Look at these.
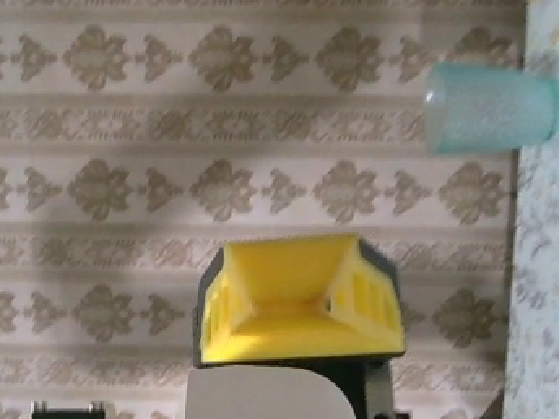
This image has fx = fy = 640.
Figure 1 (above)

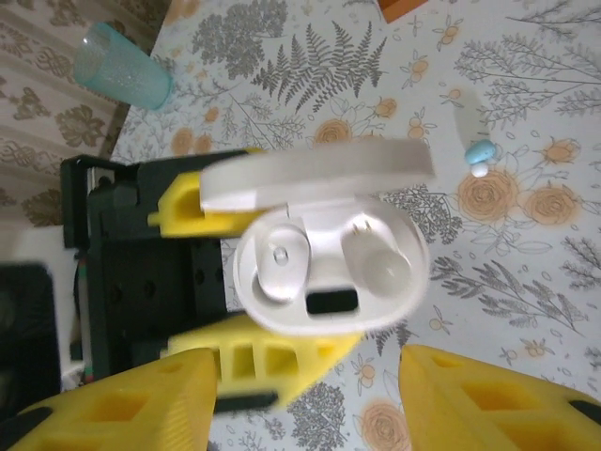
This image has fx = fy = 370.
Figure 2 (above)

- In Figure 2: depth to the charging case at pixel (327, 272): 10.9 centimetres
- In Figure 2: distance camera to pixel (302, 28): 39.7 centimetres
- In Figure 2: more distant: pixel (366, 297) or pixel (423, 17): pixel (423, 17)
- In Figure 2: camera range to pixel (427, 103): 30.9 centimetres
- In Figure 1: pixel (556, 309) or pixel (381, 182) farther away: pixel (381, 182)
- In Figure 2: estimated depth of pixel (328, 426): 30.4 centimetres
